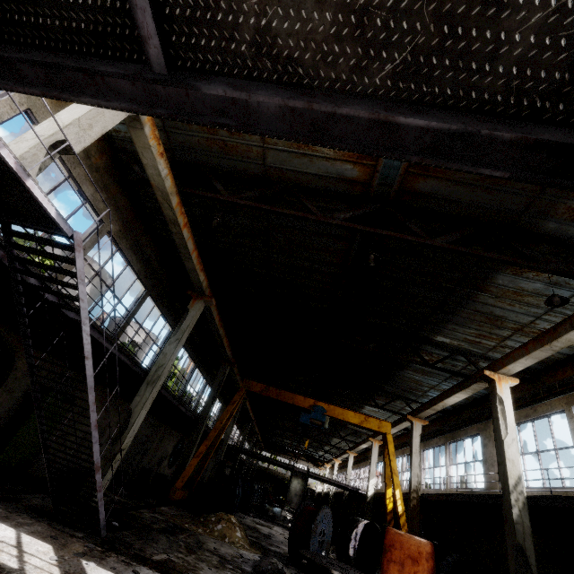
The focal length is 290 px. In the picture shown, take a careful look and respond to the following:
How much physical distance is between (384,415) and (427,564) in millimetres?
22107

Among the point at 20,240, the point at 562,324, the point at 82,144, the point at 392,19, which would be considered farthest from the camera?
the point at 20,240

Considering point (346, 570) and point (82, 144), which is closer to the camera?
point (82, 144)

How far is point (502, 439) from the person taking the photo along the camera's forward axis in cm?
960

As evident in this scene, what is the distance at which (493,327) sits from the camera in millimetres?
11586

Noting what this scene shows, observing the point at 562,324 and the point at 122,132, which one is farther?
the point at 122,132

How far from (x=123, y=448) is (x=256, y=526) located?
12344mm

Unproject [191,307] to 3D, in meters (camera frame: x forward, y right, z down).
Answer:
(12.24, -4.07, 0.86)

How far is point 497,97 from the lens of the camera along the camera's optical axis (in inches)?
60.9

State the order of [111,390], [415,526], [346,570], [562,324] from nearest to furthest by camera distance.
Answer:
[346,570]
[562,324]
[111,390]
[415,526]

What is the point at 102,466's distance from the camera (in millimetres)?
8875

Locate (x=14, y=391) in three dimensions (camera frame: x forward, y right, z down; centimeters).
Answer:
(846, -802, 308)

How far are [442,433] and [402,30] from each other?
2356 cm

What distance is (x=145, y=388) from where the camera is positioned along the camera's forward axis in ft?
33.6

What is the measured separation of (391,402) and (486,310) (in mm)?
11233

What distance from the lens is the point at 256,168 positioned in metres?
8.93

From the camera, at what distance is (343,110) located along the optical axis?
1653mm

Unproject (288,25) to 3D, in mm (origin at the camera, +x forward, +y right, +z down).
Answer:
(1561, 7, -1422)

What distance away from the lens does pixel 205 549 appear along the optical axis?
28.5ft

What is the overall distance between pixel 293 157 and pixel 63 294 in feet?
21.6

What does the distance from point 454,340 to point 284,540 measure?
1391 cm

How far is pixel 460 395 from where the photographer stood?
13297 millimetres

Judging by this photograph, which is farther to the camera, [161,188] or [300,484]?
[300,484]
